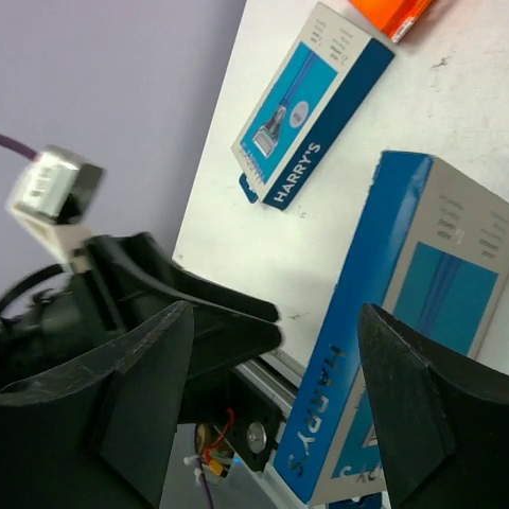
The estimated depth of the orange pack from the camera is 0.358 m.
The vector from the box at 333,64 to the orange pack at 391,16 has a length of 0.063 m.
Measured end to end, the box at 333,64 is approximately 0.206 m.
